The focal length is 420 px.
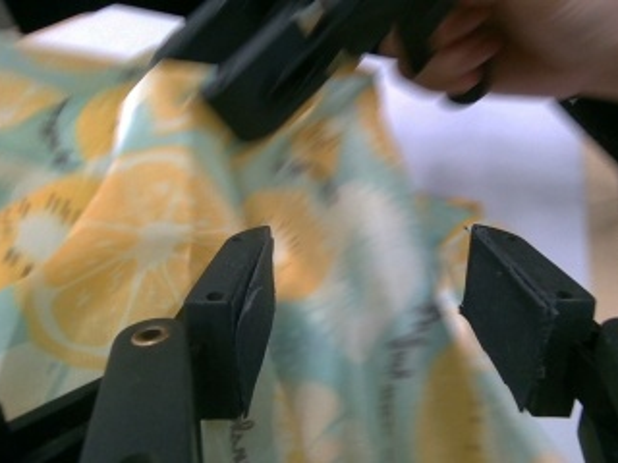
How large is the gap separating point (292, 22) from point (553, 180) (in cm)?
25.1

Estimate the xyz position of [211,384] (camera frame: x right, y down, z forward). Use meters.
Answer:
(-0.016, 0.025, 0.068)

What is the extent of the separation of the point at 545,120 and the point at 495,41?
0.176 metres

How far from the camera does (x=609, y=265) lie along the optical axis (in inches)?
9.89

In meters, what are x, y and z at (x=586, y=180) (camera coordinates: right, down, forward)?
(0.209, -0.038, 0.303)

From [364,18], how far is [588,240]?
0.230 metres

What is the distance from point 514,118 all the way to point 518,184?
0.281ft

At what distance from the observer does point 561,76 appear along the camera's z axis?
21.5 cm

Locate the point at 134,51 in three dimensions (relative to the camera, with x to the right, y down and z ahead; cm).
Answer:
(-16.5, -17.1, 40.1)

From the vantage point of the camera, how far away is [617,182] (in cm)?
30.6

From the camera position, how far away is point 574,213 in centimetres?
27.3

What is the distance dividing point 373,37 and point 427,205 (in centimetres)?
15.3

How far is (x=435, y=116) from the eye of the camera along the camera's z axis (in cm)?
34.9

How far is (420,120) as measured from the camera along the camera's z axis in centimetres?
34.5

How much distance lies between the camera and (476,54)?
0.199 metres

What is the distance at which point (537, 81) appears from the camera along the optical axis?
0.221 m

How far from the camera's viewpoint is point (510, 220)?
0.267 metres
